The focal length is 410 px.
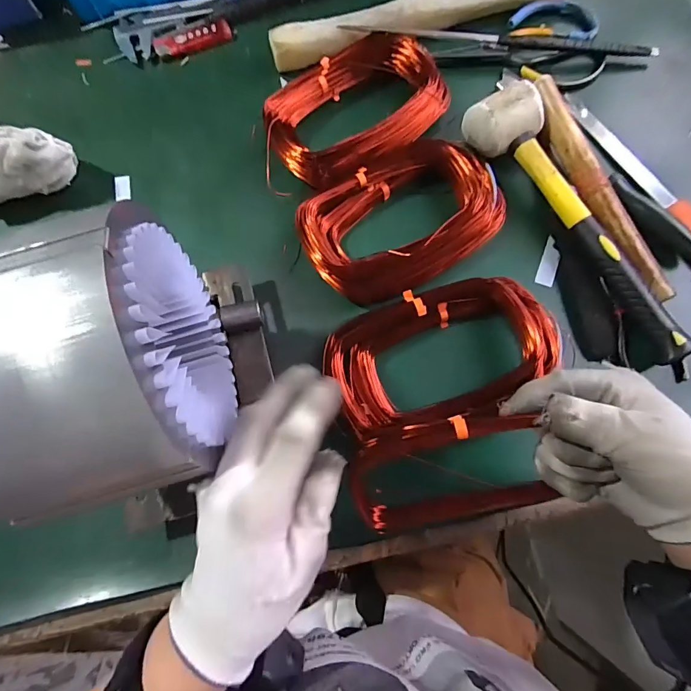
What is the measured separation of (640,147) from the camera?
46.8 cm

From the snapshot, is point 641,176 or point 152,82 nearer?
point 641,176

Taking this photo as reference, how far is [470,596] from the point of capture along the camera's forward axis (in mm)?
429

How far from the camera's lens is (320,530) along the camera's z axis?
0.202 metres

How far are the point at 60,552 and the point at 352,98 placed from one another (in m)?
0.513

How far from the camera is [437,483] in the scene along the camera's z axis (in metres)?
0.305

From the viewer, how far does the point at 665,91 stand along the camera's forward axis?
0.446 m

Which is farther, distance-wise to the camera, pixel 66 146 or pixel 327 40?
pixel 327 40

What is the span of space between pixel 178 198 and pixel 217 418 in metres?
0.285

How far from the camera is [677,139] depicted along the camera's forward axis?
44.8 cm

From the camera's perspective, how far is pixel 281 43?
0.435 metres

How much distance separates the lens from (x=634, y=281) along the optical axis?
13.71 inches

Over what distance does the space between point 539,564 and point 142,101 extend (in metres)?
1.251

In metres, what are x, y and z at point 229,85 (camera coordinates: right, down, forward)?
(-0.128, -0.286, 0.464)

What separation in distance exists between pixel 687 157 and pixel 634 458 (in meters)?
0.409

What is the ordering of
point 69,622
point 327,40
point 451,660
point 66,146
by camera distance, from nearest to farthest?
point 451,660 < point 69,622 < point 66,146 < point 327,40

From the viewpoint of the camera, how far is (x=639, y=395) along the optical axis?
8.87 inches

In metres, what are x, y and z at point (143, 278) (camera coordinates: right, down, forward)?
(-0.096, -0.031, 0.196)

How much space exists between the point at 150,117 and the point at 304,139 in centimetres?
17.5

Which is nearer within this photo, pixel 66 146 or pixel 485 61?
pixel 66 146

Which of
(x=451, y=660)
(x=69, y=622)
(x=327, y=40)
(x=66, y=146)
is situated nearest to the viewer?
(x=451, y=660)

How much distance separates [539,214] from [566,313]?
106 millimetres

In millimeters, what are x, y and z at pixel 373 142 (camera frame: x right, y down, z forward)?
(26, -190, 395)
